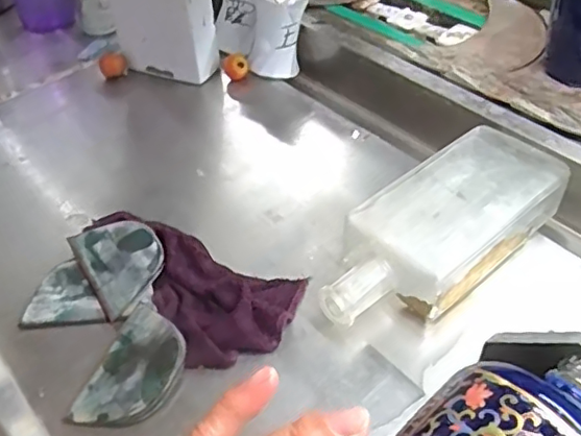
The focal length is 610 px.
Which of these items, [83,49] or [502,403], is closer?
[502,403]

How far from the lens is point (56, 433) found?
38.4cm

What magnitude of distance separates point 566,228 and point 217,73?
0.41m

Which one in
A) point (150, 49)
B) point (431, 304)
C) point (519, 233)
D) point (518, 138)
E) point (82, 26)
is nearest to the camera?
point (431, 304)

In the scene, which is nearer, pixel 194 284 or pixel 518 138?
pixel 194 284

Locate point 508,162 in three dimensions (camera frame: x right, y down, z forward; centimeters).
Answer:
(17.6, -4.5, 48.9)

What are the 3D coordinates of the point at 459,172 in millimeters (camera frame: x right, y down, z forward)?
(133, -36, 478)

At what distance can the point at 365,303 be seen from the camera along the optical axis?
419 millimetres

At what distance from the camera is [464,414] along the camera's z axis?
0.761 ft

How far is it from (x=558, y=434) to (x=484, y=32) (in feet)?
1.80

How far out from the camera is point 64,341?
1.413ft

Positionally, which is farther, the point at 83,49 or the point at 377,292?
the point at 83,49

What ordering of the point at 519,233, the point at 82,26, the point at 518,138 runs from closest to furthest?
the point at 519,233, the point at 518,138, the point at 82,26

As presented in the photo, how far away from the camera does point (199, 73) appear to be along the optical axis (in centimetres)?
67.0

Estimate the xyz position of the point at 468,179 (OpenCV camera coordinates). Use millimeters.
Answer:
(139, -30, 471)

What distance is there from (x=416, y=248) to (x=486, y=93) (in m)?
0.24

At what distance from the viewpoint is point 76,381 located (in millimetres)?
403

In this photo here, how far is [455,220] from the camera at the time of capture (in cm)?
44.1

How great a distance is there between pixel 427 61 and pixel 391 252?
288 millimetres

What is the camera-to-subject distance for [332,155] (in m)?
0.59

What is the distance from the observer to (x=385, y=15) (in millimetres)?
758

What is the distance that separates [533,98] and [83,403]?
1.542 ft

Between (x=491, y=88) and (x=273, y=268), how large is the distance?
11.50 inches
